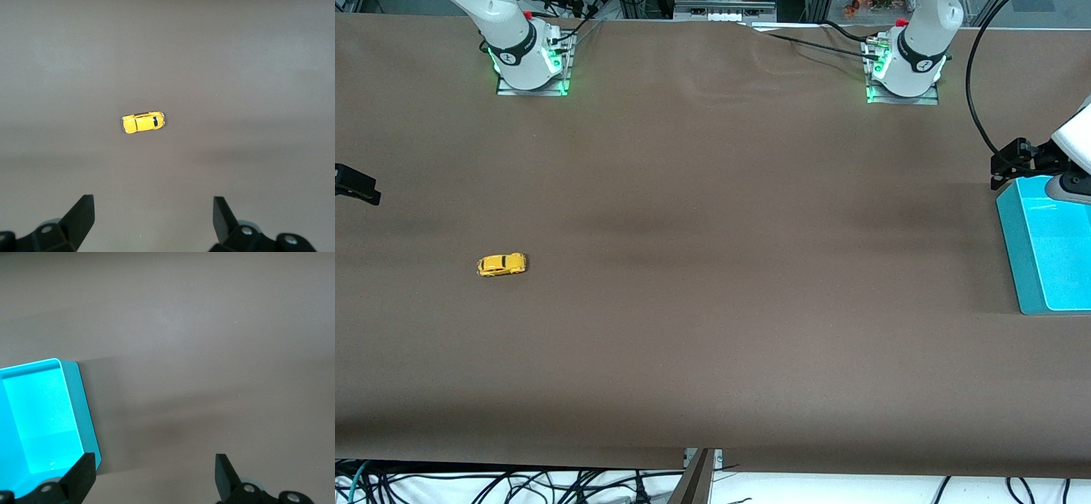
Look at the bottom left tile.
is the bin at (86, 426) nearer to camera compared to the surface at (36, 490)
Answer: No.
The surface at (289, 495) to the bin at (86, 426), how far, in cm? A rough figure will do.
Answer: 52 cm.
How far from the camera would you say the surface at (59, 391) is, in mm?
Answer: 570 mm.
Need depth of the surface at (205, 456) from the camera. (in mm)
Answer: 587 mm.
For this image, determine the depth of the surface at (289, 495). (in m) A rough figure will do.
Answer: 0.10 m.
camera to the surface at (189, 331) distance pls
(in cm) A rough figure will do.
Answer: 54 cm.
